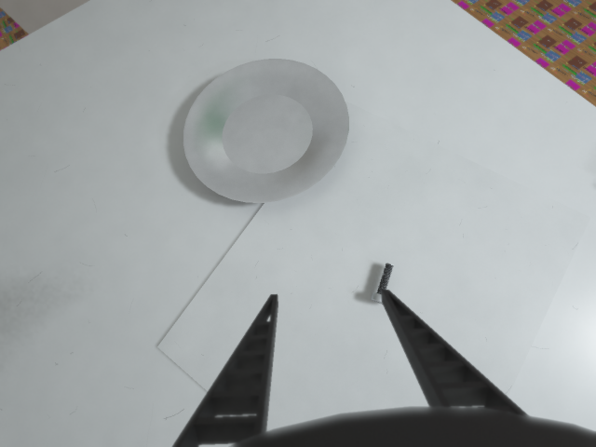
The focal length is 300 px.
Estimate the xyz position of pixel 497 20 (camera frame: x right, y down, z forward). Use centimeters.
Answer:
(101.2, -103.1, 149.5)

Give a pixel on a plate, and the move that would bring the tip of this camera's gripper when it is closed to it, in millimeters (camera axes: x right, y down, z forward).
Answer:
(265, 130), offset (-51, -140, 236)

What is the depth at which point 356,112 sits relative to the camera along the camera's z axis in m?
0.353

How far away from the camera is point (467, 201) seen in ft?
1.006

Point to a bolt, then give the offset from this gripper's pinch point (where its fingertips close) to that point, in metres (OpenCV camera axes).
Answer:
(383, 283), offset (0.068, 0.028, 0.164)

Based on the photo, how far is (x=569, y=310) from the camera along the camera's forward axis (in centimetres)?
26.8

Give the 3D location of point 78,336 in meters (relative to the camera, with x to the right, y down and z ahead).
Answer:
(-0.228, 0.118, 0.307)

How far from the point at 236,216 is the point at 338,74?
22.4 cm

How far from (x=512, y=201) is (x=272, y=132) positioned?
0.269 m

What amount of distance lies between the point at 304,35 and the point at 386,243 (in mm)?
304

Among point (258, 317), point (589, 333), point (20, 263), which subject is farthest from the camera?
point (20, 263)

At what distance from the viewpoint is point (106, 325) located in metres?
0.308

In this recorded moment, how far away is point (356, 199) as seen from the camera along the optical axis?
32.0cm

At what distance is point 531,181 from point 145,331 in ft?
1.405

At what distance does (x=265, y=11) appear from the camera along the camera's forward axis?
1.386 ft

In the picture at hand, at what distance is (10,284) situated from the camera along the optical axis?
33.3cm

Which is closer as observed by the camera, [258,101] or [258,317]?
[258,317]

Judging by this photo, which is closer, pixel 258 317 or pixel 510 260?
pixel 258 317

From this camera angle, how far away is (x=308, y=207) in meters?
0.323
